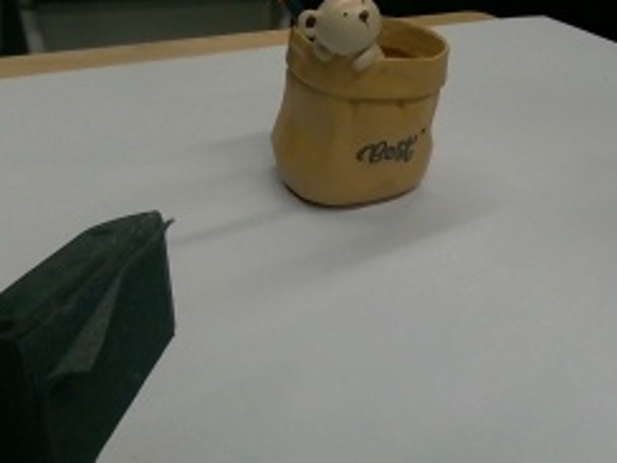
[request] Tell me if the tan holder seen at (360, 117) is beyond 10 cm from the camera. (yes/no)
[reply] Yes
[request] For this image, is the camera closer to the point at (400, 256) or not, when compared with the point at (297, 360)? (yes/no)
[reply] No
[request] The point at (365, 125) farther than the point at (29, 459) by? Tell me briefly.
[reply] About 18.1 cm further away.
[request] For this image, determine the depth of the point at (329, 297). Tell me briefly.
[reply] Somewhere near 22.3 cm.
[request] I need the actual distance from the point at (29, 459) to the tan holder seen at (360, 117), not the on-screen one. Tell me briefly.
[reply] Around 20.2 cm.
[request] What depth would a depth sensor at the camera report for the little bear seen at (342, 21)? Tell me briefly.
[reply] It's 21.5 cm away.
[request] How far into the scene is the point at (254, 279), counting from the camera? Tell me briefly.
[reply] 23.0 cm, roughly.
